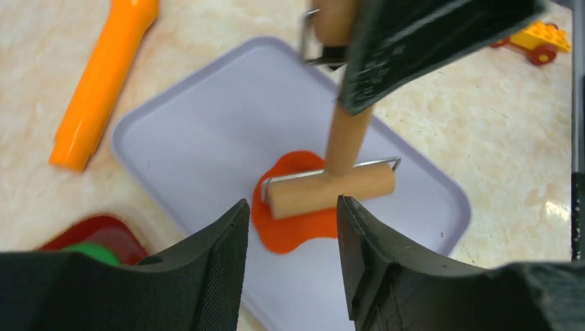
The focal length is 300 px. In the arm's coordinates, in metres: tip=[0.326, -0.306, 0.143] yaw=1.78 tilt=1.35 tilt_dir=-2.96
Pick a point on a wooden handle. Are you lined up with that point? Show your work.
Wooden handle: at (348, 130)
Going straight down, the gripper lands at: (282, 252)
Offset right in the picture ~ 0.029 m
Offset up in the picture ~ 0.045 m
Picture right, in the arm's axes = (cos(yaw), sin(yaw)) = (cos(1.78), sin(1.78)) = (-0.208, 0.978)
Picture up, in the arm's axes = (-sin(yaw), cos(yaw)) = (-0.978, -0.208)
Move = offset right * picture right + offset up * picture up = 0.029 * (-0.208, 0.978) + 0.045 * (-0.978, -0.208) = (-0.050, 0.019) m
New position = tip + move = (0.326, -0.306) + (-0.050, 0.019) = (0.276, -0.287) m
Distance to move = sqrt((-0.050)**2 + 0.019**2) = 0.053 m
Lined up (within 0.02 m)? 0.053 >= 0.02, so no
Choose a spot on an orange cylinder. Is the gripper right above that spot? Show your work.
Orange cylinder: at (106, 89)
Going straight down, the gripper lands at: (282, 252)
Offset right in the picture ~ -0.171 m
Offset up in the picture ~ 0.140 m
Picture right, in the arm's axes = (cos(yaw), sin(yaw)) = (cos(1.78), sin(1.78)) = (-0.208, 0.978)
Picture up, in the arm's axes = (-sin(yaw), cos(yaw)) = (-0.978, -0.208)
Move = offset right * picture right + offset up * picture up = -0.171 * (-0.208, 0.978) + 0.140 * (-0.978, -0.208) = (-0.101, -0.196) m
New position = tip + move = (0.326, -0.306) + (-0.101, -0.196) = (0.225, -0.502) m
Distance to move = sqrt((-0.101)**2 + (-0.196)**2) = 0.220 m
Lined up (within 0.02 m)? 0.220 >= 0.02, so no
